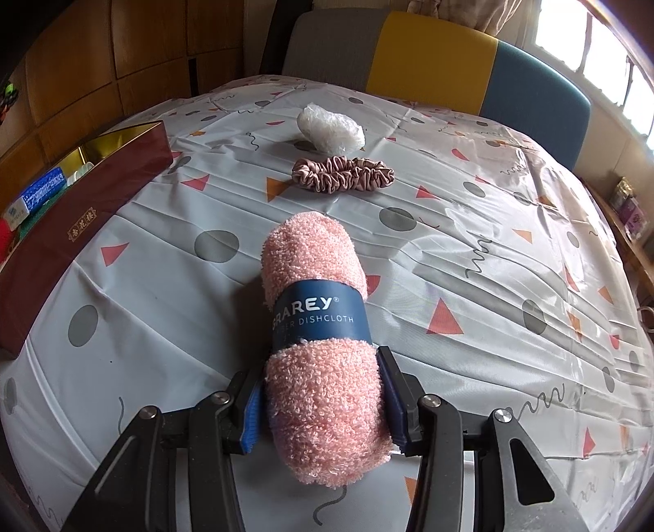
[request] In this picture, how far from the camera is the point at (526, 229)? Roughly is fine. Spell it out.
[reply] Eight inches
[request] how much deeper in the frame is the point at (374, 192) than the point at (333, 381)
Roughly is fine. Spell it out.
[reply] Five inches
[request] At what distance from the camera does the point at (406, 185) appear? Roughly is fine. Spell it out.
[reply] Nine inches
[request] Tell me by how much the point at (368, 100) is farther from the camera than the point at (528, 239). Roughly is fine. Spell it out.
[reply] Nine inches
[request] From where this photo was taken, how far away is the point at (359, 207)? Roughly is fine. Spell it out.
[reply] Eight inches
